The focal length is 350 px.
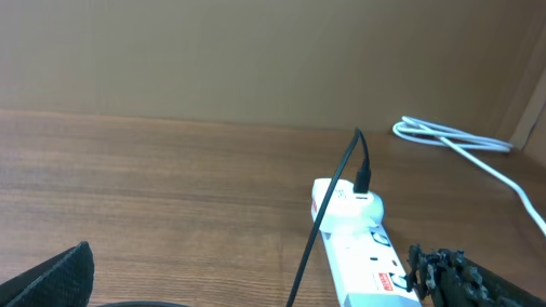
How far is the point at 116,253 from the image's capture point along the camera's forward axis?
0.333 meters

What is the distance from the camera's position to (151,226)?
0.371 meters

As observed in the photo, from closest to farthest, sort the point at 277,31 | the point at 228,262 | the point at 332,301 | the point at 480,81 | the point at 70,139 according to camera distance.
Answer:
the point at 332,301, the point at 228,262, the point at 70,139, the point at 277,31, the point at 480,81

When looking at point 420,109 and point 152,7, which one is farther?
point 420,109

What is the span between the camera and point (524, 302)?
0.068 meters

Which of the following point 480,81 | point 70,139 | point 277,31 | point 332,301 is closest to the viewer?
point 332,301

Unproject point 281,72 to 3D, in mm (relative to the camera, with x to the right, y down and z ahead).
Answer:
(14, -138, 596)

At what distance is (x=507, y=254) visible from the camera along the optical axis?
0.399 metres

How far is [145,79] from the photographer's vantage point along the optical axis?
0.582 meters

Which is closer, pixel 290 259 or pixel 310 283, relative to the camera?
pixel 310 283

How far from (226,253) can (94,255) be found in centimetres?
12.4

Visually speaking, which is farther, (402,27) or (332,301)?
(402,27)

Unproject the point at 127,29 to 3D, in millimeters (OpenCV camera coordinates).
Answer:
(-233, -198, 542)

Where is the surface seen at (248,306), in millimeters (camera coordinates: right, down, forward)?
(-21, 129, 301)

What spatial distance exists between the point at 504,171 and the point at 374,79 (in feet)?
0.845

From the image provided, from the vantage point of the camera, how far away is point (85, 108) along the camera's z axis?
596 millimetres

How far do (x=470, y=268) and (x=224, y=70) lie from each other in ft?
1.797

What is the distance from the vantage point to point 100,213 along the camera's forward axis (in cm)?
38.0

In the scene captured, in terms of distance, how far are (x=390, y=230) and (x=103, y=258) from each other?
0.306 m

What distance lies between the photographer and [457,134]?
639 mm

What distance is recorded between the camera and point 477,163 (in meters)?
0.581

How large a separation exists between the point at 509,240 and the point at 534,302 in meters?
0.426

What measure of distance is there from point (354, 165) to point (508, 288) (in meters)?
0.471
